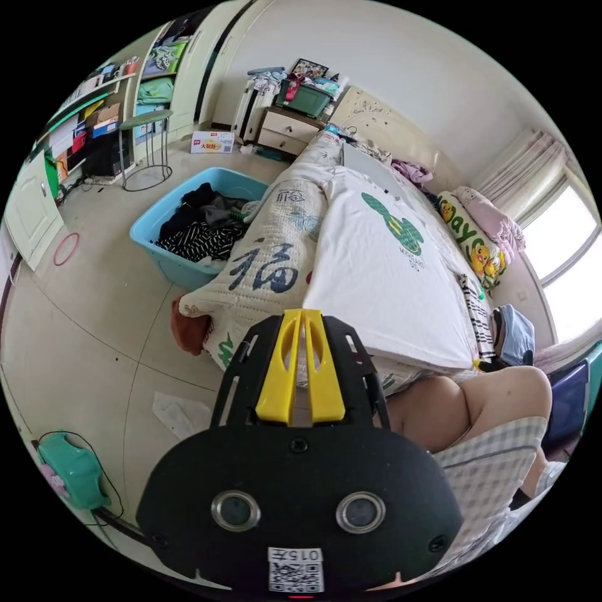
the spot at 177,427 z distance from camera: 0.399m
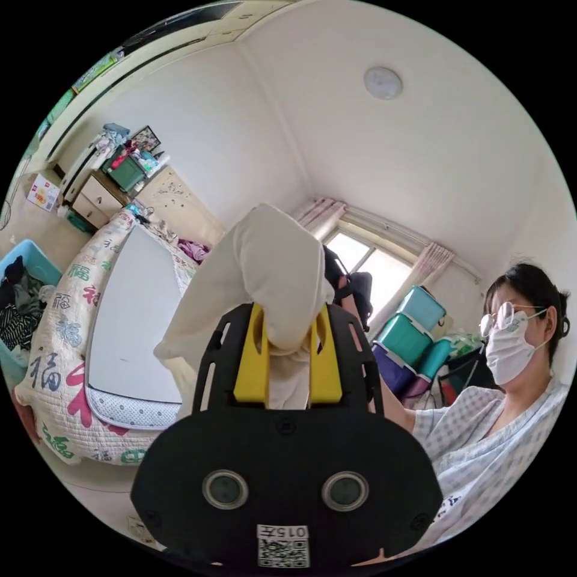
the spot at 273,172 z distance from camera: 2.180m
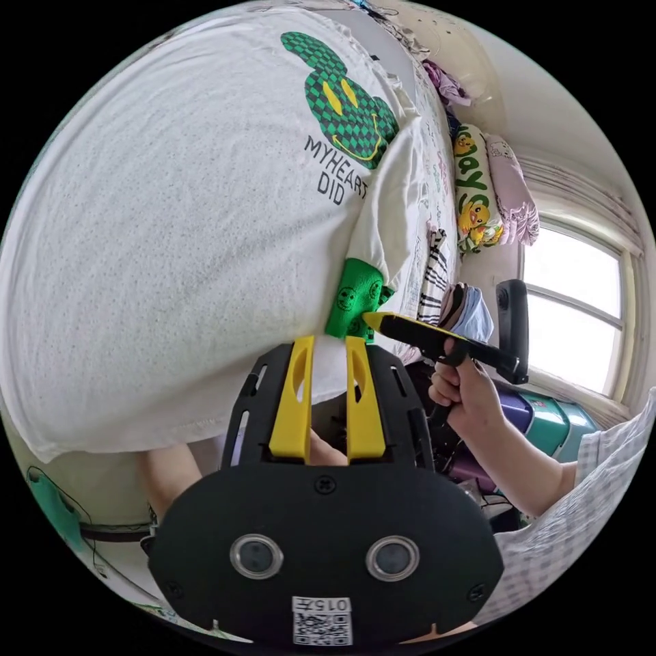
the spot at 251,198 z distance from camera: 0.103m
